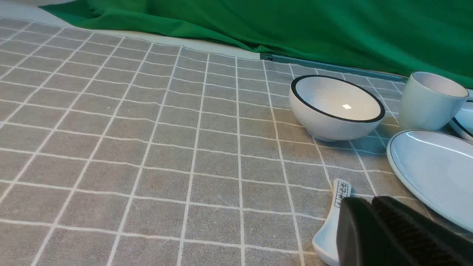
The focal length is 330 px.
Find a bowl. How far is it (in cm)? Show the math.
Pixel: (340, 118)
Edge pixels: (290, 103), (383, 117)
Size in the image = √((383 - 290)² + (117 - 103)²) = 94 px
True size ≈ 10.6 cm
Depth = focal length · true size / size in the image = 330 · 10.6 / 94 = 37.2 cm
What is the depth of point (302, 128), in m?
0.43
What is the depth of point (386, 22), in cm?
60.8
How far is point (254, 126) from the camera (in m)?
0.41
